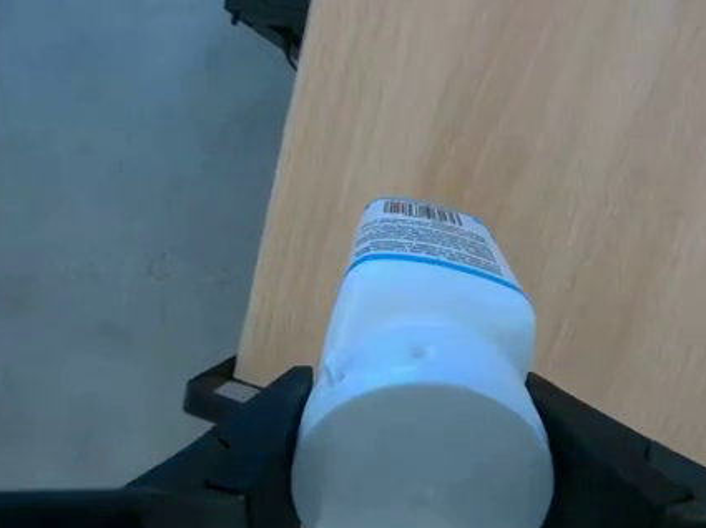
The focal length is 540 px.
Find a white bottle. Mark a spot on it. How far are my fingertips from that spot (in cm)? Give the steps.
Where the fingertips would meet: at (418, 397), depth ≈ 11.0 cm
White bottle: at (421, 457), depth ≈ 7.5 cm
Forward = object depth − fingertip depth = 7.5 − 11.0 = -3.5 cm
Right of the fingertips ≈ -0.3 cm
Down from the fingertips ≈ 0.2 cm
Distance = √(forward² + right² + down²) = √((-3.5)² + (-0.3)² + 0.2²) = 3.5 cm
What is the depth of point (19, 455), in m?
1.554
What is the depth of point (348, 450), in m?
0.075
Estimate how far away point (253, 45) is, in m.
1.180
